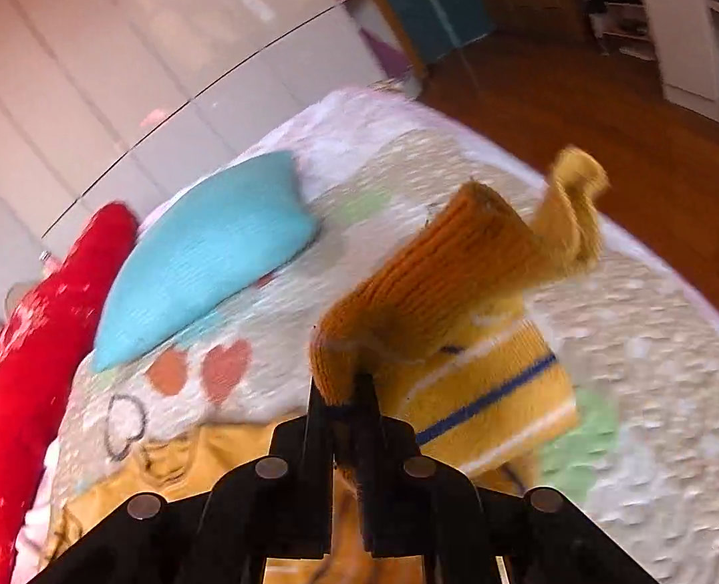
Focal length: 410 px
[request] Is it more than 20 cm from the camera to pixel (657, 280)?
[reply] yep
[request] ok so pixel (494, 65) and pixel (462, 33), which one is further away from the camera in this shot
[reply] pixel (462, 33)
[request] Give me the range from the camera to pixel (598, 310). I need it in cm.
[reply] 29.0
